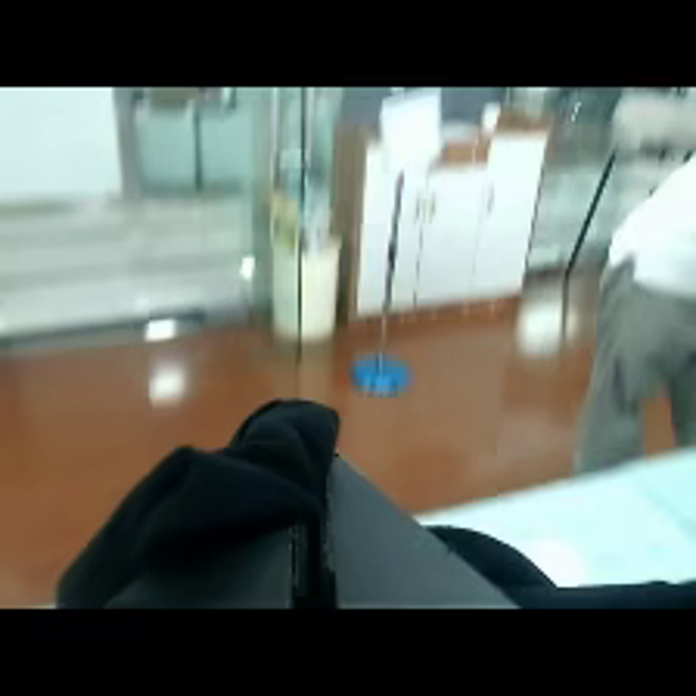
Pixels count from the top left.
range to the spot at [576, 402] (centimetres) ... 257
